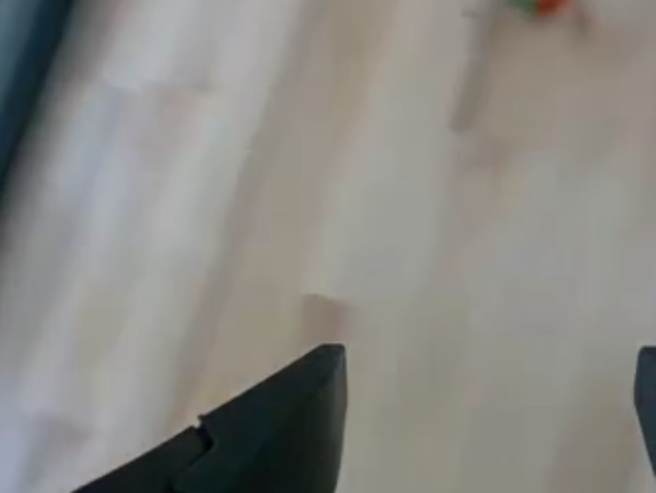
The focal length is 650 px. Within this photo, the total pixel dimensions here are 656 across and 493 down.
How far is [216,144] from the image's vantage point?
1.161ft

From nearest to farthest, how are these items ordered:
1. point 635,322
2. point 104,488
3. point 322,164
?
point 104,488 < point 635,322 < point 322,164

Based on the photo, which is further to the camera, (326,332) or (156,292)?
(156,292)

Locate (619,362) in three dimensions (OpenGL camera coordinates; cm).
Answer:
(12.8, -5.1, -26.7)

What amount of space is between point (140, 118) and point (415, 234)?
168 mm

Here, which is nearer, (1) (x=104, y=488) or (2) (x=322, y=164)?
(1) (x=104, y=488)

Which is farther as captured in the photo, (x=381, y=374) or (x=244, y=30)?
(x=244, y=30)

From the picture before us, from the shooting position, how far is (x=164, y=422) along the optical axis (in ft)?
1.106

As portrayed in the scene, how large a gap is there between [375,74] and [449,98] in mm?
41

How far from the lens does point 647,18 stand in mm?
288

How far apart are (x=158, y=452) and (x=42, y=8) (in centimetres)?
38.3

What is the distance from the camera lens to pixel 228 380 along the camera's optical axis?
329 mm

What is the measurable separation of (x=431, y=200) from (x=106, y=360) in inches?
7.37

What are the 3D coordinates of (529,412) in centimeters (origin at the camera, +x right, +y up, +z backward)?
(9.0, -7.4, -27.7)

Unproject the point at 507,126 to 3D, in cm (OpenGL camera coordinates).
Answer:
(8.6, 5.8, -30.2)

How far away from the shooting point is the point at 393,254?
1.021 ft

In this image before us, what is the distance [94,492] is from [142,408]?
29.2 centimetres

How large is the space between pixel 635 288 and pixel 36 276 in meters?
0.310

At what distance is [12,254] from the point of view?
385 mm

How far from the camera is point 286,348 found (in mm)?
322

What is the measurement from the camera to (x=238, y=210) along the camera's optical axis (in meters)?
0.343

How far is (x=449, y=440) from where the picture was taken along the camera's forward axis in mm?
288

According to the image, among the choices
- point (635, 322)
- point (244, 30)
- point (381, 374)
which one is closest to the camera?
point (635, 322)
